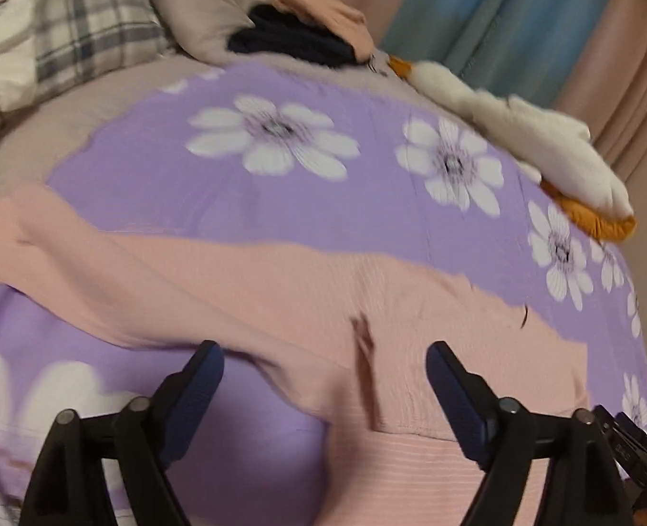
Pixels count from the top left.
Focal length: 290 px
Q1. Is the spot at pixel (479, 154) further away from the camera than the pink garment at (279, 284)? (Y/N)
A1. Y.

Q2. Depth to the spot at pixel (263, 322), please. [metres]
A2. Looks like 0.193 metres.

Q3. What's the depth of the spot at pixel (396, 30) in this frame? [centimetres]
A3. About 94.3 centimetres.

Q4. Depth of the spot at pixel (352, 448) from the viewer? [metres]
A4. Maybe 0.153 metres.

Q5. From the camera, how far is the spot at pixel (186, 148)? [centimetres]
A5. Approximately 29.0 centimetres.

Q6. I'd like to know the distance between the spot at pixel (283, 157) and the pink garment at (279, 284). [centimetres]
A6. Roughly 19.1 centimetres.

